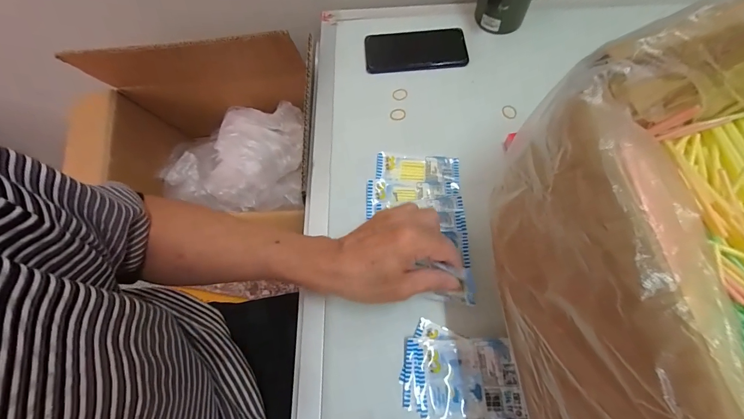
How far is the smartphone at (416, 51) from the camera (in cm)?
52.4
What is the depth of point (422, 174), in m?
0.438
